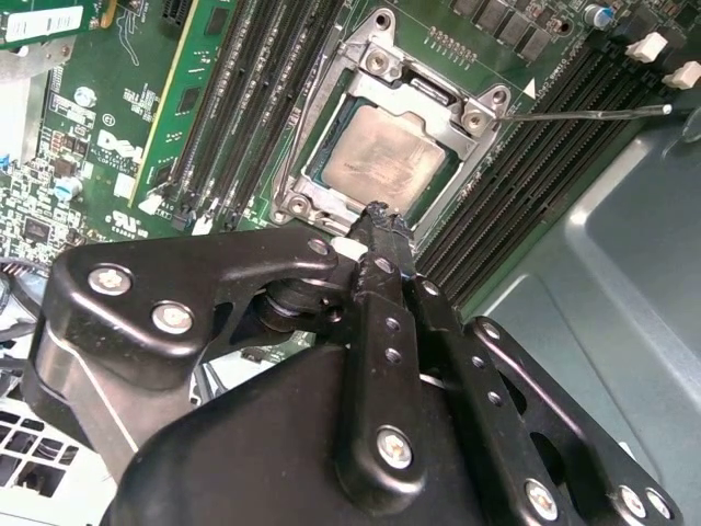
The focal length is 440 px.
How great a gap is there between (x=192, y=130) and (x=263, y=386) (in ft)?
0.466

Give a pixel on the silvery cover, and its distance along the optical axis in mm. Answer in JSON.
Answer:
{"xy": [423, 105], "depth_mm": 173}

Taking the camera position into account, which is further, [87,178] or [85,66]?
[87,178]

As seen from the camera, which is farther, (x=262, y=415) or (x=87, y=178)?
(x=87, y=178)

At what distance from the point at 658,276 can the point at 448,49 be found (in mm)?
115

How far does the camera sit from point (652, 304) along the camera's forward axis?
0.154 metres

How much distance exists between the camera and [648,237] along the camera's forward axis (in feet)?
0.548

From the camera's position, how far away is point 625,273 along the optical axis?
0.554 feet

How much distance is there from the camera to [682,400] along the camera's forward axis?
0.427 feet

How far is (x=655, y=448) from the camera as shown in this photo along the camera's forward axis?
0.131 meters

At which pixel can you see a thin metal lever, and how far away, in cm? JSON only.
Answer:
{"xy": [596, 115], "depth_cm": 17.7}

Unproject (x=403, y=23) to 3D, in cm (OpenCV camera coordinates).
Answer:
(2.1, -8.9, 16.2)

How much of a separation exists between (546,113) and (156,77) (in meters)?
0.160

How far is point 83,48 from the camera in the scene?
0.167m

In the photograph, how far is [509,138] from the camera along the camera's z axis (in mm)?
187

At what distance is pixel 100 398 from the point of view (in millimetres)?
63

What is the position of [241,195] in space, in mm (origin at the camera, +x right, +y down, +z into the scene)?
(-49, -30, 200)

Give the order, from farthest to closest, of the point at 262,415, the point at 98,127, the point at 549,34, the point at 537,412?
the point at 98,127 > the point at 549,34 > the point at 537,412 > the point at 262,415

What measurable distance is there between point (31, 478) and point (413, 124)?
250 mm
